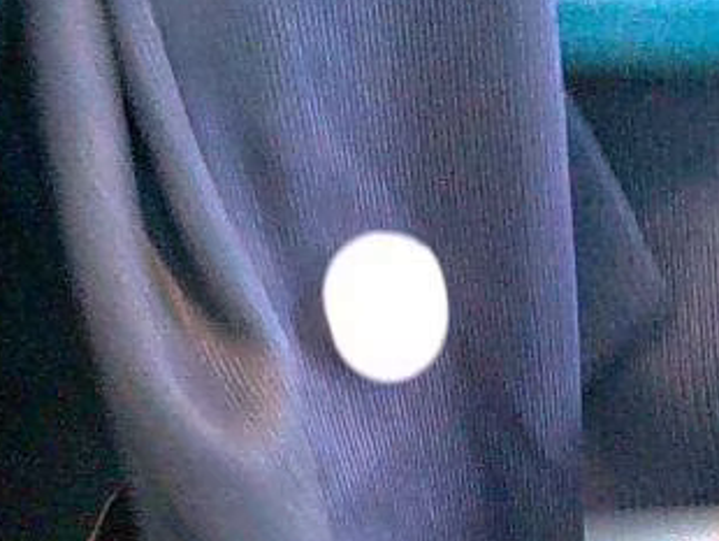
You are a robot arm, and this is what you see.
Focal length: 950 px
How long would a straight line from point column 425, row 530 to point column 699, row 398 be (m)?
0.030 m.

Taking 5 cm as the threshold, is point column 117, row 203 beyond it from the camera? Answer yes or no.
Yes.

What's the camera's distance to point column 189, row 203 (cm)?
7.8 cm.

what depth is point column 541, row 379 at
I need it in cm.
8.9 cm.

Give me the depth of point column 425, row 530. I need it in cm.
8.6 cm.

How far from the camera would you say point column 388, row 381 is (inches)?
3.5 in.

